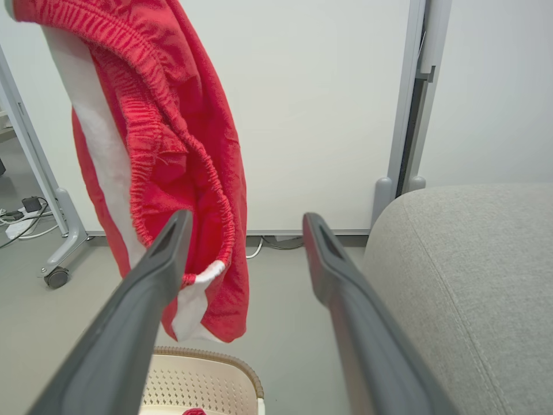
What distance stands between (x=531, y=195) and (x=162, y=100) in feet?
1.64

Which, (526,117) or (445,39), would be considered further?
(526,117)

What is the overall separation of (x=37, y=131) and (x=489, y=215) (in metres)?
1.03

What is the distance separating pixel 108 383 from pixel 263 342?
0.63 meters

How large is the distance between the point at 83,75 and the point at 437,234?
0.40 meters

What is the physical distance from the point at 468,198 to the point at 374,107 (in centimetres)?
32.7

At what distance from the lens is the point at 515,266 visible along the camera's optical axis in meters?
0.29

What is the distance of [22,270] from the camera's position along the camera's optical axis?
84.4 centimetres

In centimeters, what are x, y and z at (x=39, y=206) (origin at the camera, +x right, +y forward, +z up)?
(-106.9, 115.7, 0.6)

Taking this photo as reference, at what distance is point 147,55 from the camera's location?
0.12 metres

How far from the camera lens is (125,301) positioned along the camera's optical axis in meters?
0.07

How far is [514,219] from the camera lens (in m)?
0.36

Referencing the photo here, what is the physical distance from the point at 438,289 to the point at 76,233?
993 mm

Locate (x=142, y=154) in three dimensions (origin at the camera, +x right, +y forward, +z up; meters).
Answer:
(-0.064, 0.130, 0.026)

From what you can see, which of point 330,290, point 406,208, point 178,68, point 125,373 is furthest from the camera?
point 406,208

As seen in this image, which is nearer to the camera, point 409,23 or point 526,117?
point 409,23

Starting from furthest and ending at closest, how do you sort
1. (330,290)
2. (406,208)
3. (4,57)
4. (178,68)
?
1. (4,57)
2. (406,208)
3. (178,68)
4. (330,290)

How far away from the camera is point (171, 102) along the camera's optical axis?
138 mm

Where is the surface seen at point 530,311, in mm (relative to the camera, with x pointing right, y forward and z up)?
(218, 251, -89)

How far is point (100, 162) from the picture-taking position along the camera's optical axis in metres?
0.14

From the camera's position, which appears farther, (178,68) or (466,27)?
(466,27)

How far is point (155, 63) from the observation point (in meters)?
0.13

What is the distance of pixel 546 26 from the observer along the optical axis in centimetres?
55.7
